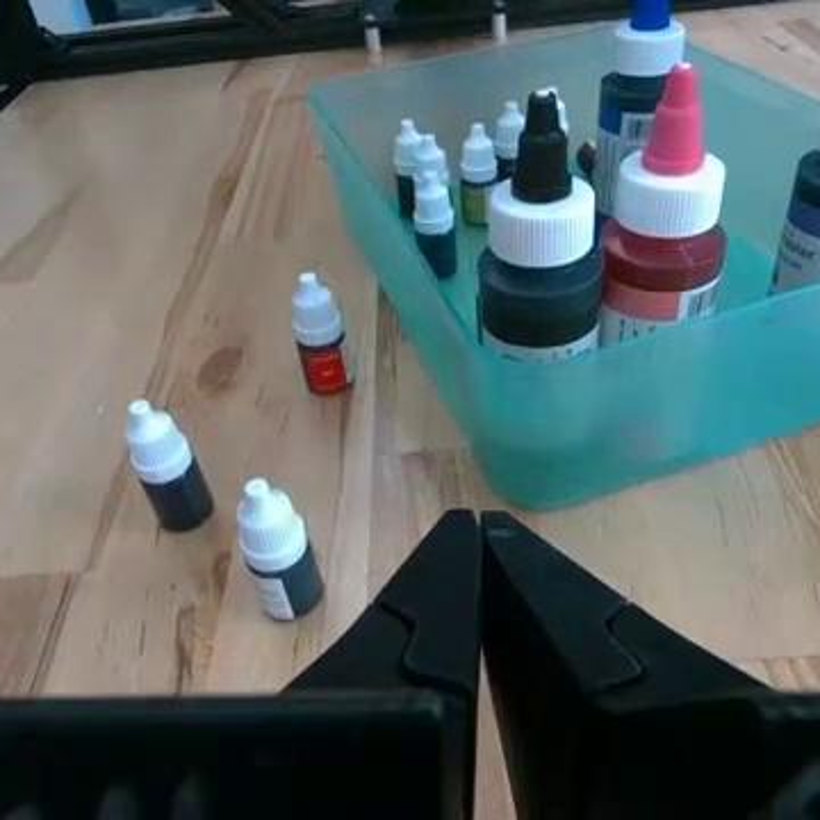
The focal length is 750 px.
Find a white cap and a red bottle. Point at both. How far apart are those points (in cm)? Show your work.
White cap: at (272, 525), depth ≈ 19.6 cm
Red bottle: at (661, 231), depth ≈ 19.5 cm
Difference across the image ≈ 12.8 cm
Depth difference = 19.6 − 19.5 = 0.1 cm
Straight-line distance = √(difference across the image² + depth difference²) = √(12.8² + 0.1²) = 12.8 cm
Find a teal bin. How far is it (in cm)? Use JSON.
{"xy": [579, 424], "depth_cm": 20.7}
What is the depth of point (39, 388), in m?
0.314
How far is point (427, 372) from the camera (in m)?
0.296
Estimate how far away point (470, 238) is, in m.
0.368
